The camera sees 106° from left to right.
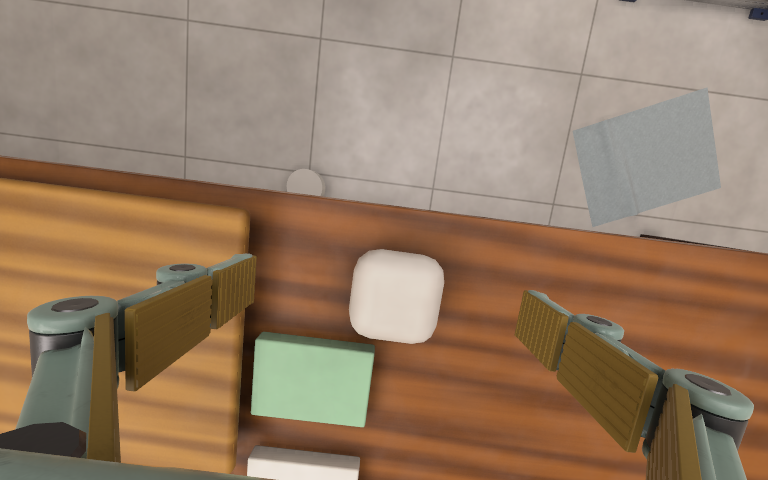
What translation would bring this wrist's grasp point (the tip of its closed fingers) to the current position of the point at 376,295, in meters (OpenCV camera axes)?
(-0.010, 0.019, 0.100)

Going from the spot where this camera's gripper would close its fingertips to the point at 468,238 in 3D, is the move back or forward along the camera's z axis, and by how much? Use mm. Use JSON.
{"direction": "forward", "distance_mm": 146}

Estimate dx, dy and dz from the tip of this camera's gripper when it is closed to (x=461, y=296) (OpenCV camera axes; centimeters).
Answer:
(9.1, 3.1, 15.7)

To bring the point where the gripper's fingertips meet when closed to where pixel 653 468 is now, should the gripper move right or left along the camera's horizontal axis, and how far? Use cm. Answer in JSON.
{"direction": "right", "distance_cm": 7.8}

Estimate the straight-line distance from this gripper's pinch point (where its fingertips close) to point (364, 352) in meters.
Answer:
0.18

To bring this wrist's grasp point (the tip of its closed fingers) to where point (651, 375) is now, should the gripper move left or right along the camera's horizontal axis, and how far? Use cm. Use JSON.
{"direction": "right", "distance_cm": 9.2}

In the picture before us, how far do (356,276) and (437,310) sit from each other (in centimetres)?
9.3

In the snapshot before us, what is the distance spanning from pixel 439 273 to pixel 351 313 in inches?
4.03

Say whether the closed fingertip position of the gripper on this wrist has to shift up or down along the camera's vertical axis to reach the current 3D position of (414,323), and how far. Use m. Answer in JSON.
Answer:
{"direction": "down", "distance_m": 0.048}

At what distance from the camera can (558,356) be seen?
15.7 cm

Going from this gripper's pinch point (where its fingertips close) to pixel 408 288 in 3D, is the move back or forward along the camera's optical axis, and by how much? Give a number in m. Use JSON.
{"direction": "forward", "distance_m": 0.099}

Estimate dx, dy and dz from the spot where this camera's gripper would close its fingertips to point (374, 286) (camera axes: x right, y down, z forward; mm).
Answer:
(-12, 10, 99)

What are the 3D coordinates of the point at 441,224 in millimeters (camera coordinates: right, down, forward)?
(67, -18, 340)

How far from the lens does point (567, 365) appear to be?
0.475ft

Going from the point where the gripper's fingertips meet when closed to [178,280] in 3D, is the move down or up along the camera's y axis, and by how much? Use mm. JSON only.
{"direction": "up", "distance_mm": 18}

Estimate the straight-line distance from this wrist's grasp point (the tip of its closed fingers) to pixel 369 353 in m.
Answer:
0.18

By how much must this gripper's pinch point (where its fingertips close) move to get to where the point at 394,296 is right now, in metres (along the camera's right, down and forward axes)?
(0.008, 0.020, 0.100)

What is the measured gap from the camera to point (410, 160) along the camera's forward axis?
105.7 cm

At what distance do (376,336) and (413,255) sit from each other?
0.09 m

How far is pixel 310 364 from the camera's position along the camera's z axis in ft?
1.13
